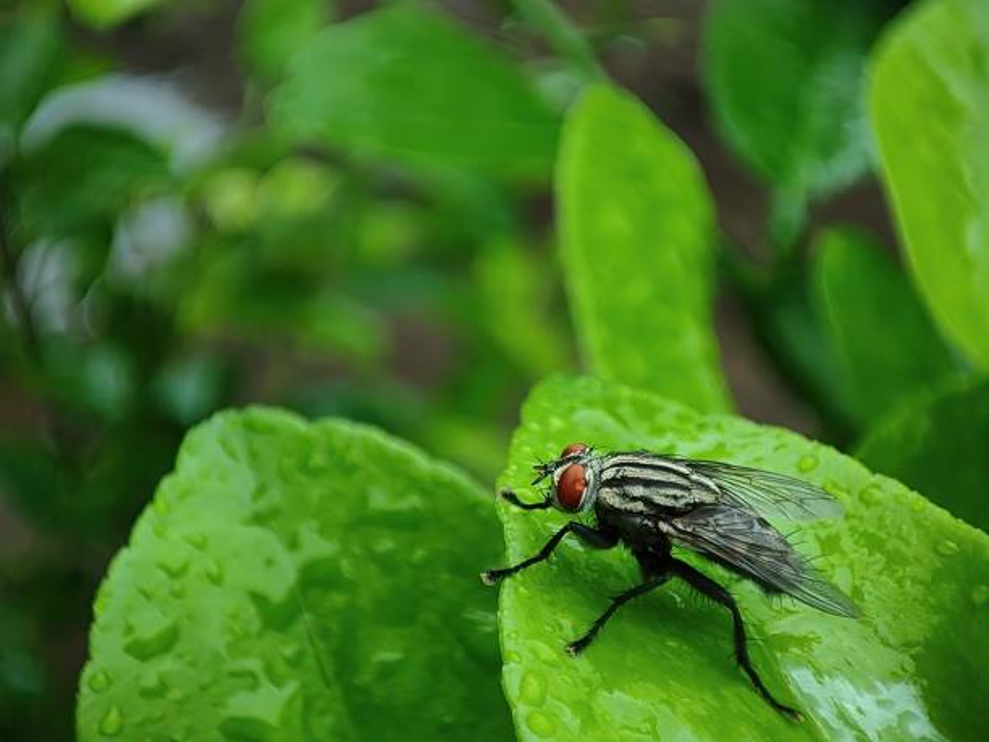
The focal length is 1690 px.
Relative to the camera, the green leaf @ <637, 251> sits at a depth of 3.1 in.
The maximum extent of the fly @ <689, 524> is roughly 0.6 in.
